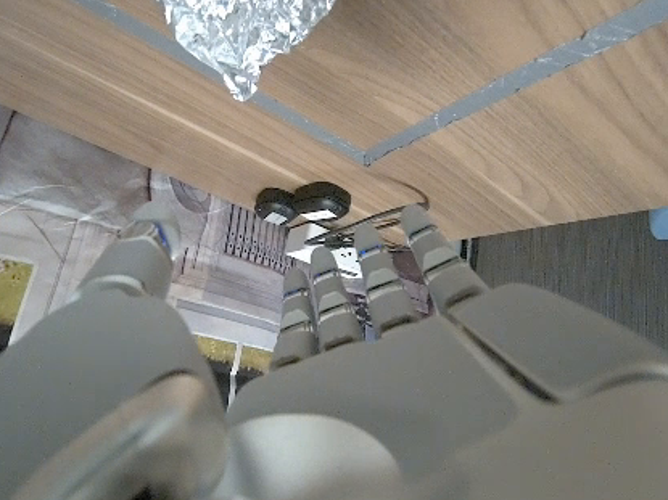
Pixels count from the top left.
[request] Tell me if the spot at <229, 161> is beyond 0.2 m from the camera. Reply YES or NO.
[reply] YES
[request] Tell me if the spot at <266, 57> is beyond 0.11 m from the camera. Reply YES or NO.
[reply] YES
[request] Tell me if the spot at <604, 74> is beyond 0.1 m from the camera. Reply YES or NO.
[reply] YES
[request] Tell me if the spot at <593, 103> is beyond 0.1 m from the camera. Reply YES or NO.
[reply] YES
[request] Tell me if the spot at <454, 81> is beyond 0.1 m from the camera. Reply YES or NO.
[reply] YES
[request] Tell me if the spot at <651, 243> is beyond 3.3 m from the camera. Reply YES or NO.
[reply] NO
